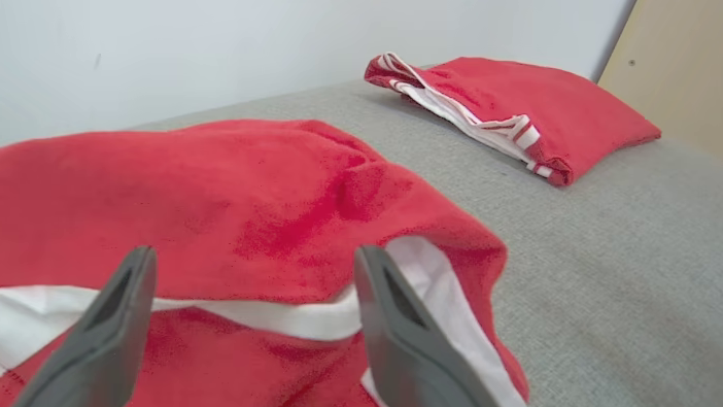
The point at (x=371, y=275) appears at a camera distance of ten centimetres.
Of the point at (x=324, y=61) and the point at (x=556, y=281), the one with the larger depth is the point at (x=324, y=61).
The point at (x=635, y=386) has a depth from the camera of twenty-seven centimetres.
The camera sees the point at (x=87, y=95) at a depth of forty-seven centimetres.
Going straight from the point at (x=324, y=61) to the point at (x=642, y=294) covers fifty centimetres.
